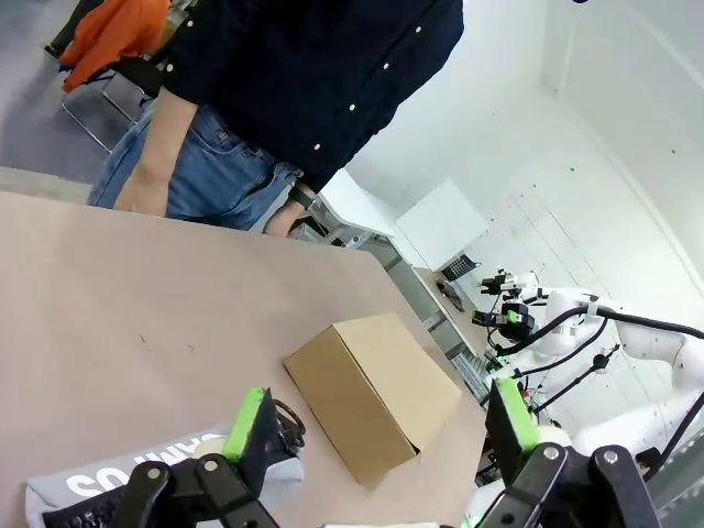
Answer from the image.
Input: What distance is the point at column 593, row 240 from the camera at?
Output: 295.0 centimetres
Input: Can you tell how far the point at column 84, row 426 is from the camera?
Output: 22.8 centimetres
Input: Next: the point at column 660, row 76 or the point at column 88, row 451, which is closer to the camera?
Output: The point at column 88, row 451
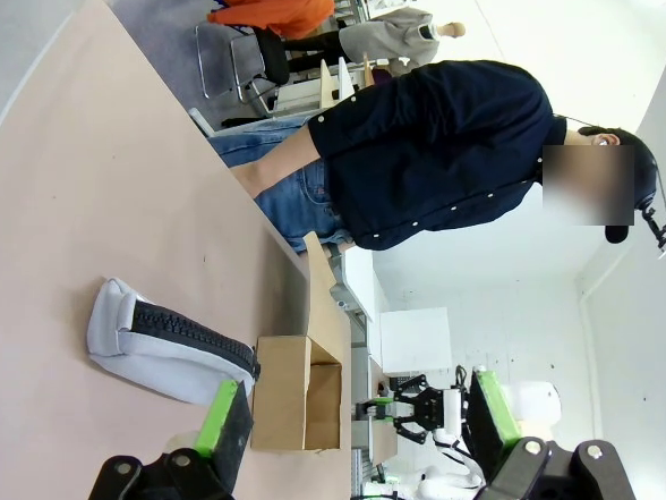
Input: What distance is the point at column 378, row 464 from the camera at?
Output: 230.6 centimetres
Input: Can you tell how far the point at column 631, row 5 is from the camera?
Output: 172.2 centimetres
Input: Next: the point at column 521, row 263 or the point at column 208, row 39, which is closer to the camera?
Output: The point at column 208, row 39
